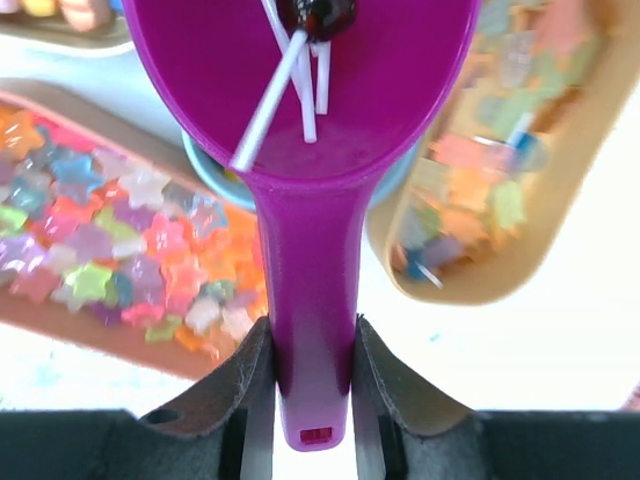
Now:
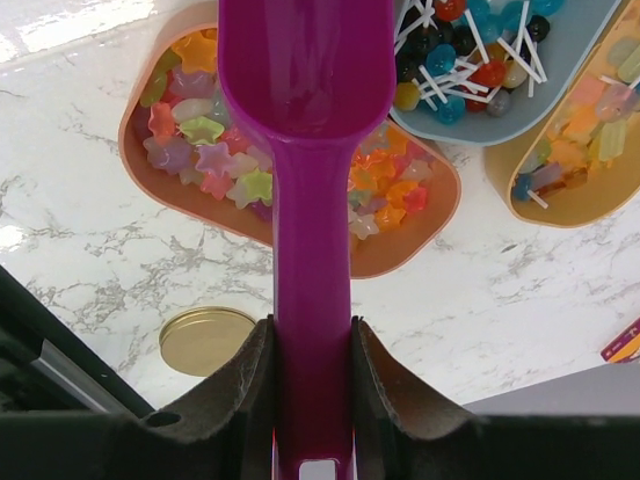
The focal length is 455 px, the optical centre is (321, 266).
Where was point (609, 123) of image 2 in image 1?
[500, 187]
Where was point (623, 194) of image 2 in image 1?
[533, 263]
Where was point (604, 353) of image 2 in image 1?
hidden
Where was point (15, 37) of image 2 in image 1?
out of view
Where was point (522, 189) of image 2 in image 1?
[413, 266]
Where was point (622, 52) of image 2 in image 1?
[490, 111]
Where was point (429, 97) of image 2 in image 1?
hidden
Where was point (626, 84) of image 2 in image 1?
[505, 143]
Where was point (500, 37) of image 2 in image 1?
hidden
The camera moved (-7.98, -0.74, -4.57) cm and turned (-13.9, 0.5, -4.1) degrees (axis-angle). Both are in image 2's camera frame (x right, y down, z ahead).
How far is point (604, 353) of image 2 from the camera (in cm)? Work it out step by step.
In image 1: hidden, so can't triangulate
Depth ~ 54.4 cm
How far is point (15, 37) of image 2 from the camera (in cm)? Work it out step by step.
In image 1: out of view, so can't triangulate
Depth ~ 20.9 cm
